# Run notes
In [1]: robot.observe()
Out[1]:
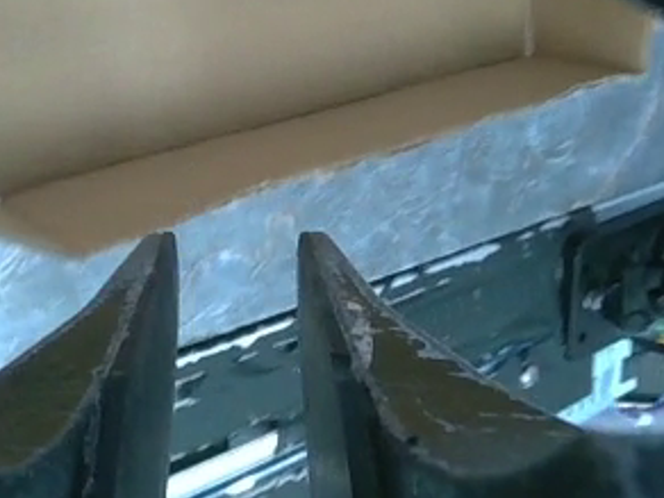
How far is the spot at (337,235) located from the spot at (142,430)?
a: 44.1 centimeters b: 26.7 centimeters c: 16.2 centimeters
b
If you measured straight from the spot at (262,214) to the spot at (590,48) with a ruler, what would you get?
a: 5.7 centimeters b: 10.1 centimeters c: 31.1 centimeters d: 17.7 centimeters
d
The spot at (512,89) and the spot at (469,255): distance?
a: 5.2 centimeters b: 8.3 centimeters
b
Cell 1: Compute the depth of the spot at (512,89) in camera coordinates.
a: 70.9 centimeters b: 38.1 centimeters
b
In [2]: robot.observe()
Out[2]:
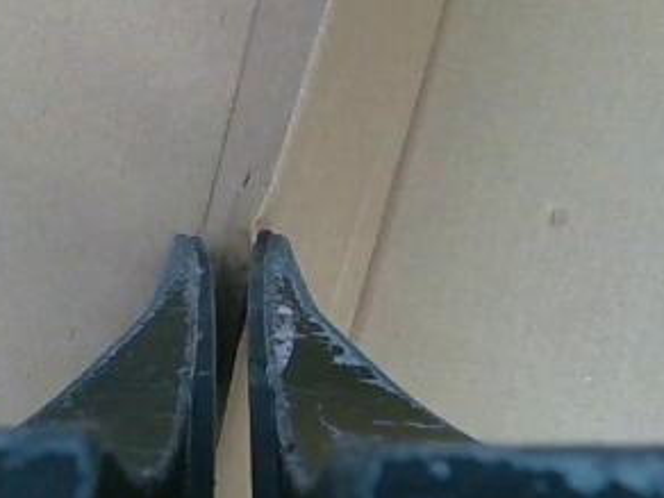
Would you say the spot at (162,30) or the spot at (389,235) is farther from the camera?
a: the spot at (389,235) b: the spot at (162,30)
a
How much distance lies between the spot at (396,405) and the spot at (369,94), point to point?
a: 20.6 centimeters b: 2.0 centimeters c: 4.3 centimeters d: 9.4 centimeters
d
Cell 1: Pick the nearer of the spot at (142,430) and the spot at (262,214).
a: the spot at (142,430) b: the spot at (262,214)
a
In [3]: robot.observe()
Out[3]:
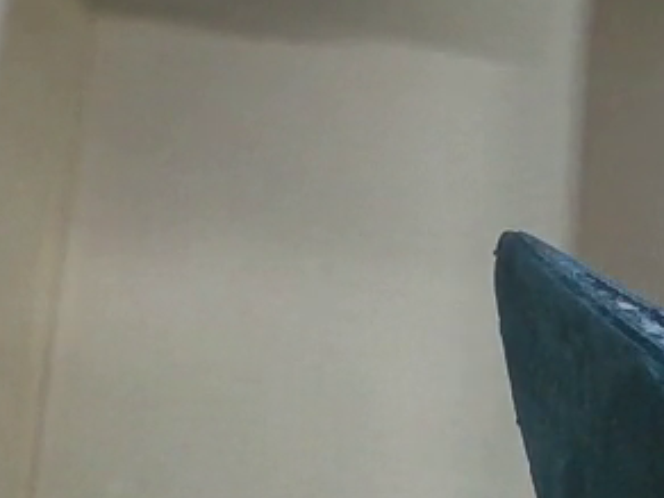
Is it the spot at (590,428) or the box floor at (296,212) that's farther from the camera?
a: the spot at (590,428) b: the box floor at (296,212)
b
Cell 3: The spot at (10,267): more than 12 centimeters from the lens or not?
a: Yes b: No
a
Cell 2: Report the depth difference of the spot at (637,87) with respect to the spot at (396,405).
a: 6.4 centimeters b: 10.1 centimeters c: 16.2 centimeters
b
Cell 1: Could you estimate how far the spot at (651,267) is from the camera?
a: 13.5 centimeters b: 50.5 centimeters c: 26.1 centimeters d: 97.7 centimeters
b
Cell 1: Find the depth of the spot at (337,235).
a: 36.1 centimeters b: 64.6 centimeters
a
